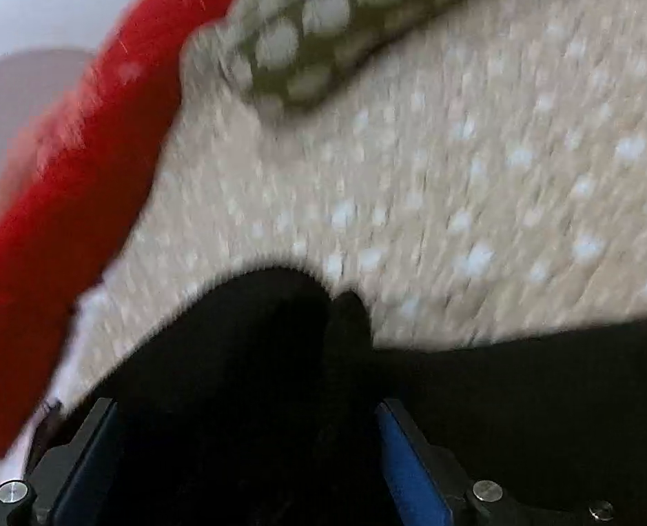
Operator: What's the distance to the spot at x=12, y=136 from the camera position?
Robot: The camera is separated from the spot at x=12, y=136 by 1197 mm.
Operator: Give me the depth of the spot at x=12, y=96.
Robot: The estimated depth of the spot at x=12, y=96 from the camera is 1211 mm.
Operator: Does the spot at x=156, y=73 or the spot at x=295, y=245 sit farther from the camera?
Robot: From the camera's viewpoint, the farther of the spot at x=156, y=73 and the spot at x=295, y=245 is the spot at x=156, y=73.
Operator: Report the depth value at the spot at x=62, y=458.
Robot: Relative to the camera, the spot at x=62, y=458 sits at a depth of 74 mm.
Operator: Of the two, the spot at x=434, y=409 and the spot at x=440, y=500, which is closest to the camera?
Robot: When the spot at x=434, y=409 and the spot at x=440, y=500 are compared by distance to the camera, the closer is the spot at x=440, y=500.
Operator: Now find how far the spot at x=434, y=409 is from the spot at x=12, y=136.
Robot: The spot at x=434, y=409 lies at a distance from the spot at x=12, y=136 of about 1650 mm.
Operator: Can you estimate how far the spot at x=12, y=96 is from the spot at x=156, y=73?
Robot: The spot at x=156, y=73 and the spot at x=12, y=96 sit about 1211 mm from each other.
